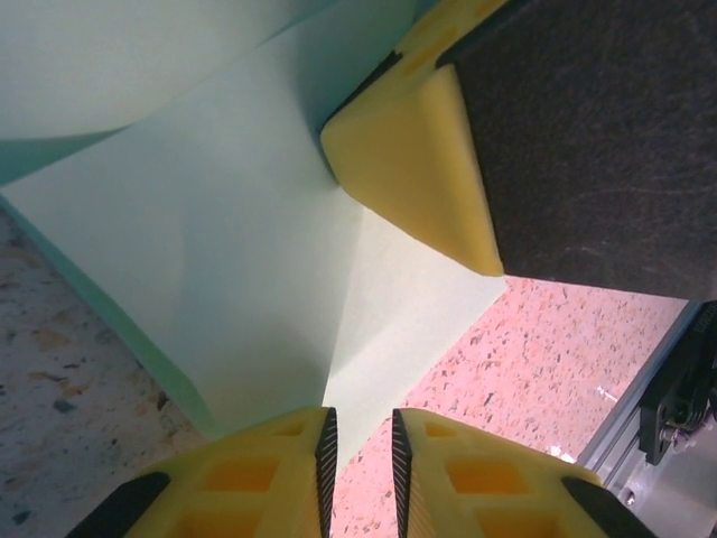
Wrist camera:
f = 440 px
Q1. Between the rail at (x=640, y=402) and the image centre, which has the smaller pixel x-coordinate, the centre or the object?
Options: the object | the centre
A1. the centre

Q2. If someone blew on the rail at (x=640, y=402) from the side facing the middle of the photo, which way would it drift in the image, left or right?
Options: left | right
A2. right

